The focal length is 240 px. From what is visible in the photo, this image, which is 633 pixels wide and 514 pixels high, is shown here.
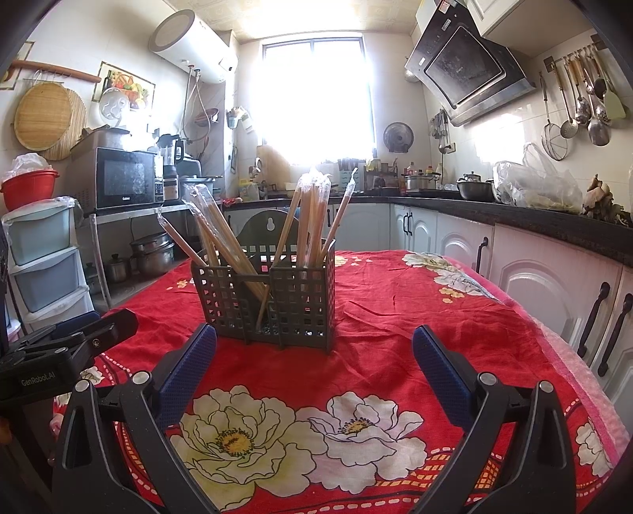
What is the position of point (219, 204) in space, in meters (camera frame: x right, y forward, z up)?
(-0.725, 1.719, 0.422)

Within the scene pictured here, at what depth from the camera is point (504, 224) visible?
1.430 ft

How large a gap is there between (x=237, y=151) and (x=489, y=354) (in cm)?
249.5

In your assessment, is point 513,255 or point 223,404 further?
point 513,255

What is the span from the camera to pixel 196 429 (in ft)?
0.501

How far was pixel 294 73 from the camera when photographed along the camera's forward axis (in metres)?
2.040

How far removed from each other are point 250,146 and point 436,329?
2.384 meters

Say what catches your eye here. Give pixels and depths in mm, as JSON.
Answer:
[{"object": "microwave", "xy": [122, 178], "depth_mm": 775}]

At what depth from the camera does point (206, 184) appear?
62.82 inches

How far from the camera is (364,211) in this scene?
169.3cm

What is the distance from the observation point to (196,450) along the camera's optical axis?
0.431ft

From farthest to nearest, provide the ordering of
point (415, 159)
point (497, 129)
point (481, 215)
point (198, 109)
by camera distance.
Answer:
point (415, 159) > point (198, 109) > point (497, 129) > point (481, 215)

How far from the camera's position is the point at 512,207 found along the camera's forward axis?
37.7 cm

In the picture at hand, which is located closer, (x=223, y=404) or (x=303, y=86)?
(x=223, y=404)

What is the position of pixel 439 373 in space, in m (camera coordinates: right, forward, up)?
(0.049, 0.079, -0.044)

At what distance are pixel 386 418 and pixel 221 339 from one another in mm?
233

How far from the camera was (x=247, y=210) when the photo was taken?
1.768 metres

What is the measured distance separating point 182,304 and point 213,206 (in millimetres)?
252
